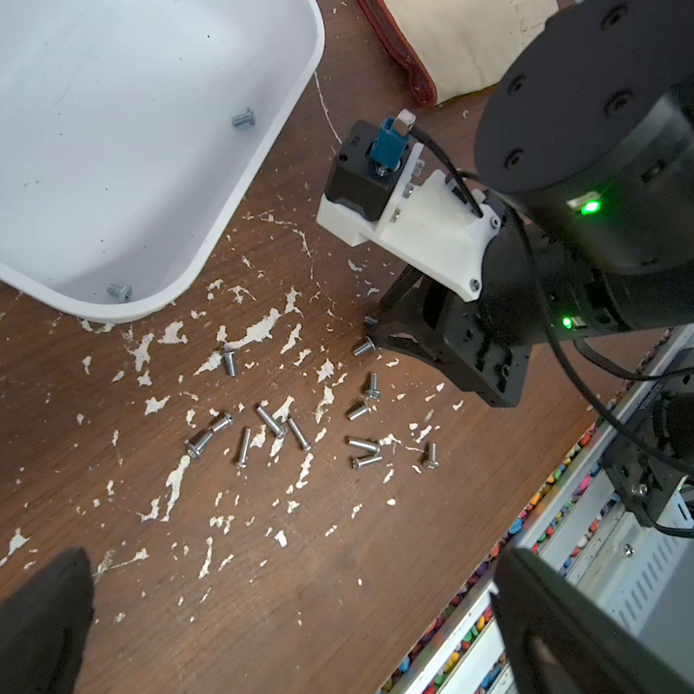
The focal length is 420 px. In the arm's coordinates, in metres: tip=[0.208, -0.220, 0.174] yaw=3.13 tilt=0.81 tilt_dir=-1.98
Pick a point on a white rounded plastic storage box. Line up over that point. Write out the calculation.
White rounded plastic storage box: pixel (28, 101)
Spot straight below the gripper: (183, 500)
Offset right in the picture ~ -0.103 m
Offset up in the picture ~ 0.211 m
Picture right, in the arm's axes = (cos(yaw), sin(yaw)) = (cos(3.13), sin(3.13)) = (-1.000, 0.012)
Picture up, in the arm's axes = (-sin(yaw), cos(yaw)) = (-0.012, -1.000)
Move = offset right * picture right + offset up * picture up = -0.103 * (-1.000, 0.012) + 0.211 * (-0.012, -1.000) = (0.100, -0.212) m
Goal = tip + move = (0.208, -0.220) + (0.100, -0.212) = (0.308, -0.432) m
Distance to move = sqrt(0.100**2 + (-0.212)**2) = 0.234 m
Already lined up (within 0.02 m)? 0.234 >= 0.02, so no
